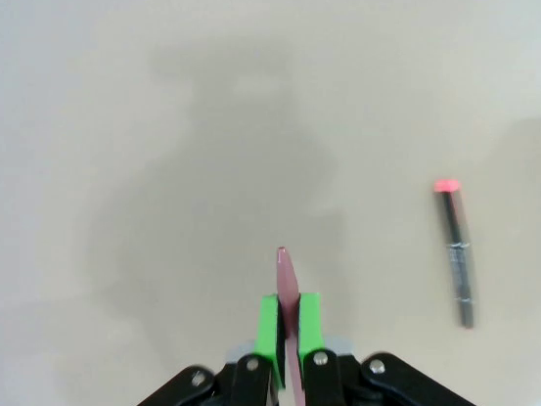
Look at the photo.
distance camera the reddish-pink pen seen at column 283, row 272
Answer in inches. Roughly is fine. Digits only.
6
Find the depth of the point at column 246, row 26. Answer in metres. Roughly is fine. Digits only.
0.19
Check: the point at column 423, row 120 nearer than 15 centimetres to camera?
no
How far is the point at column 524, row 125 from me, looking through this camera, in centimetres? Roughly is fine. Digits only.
22
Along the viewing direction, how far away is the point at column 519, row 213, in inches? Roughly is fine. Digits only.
9
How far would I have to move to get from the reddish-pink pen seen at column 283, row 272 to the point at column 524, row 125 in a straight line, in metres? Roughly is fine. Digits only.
0.22
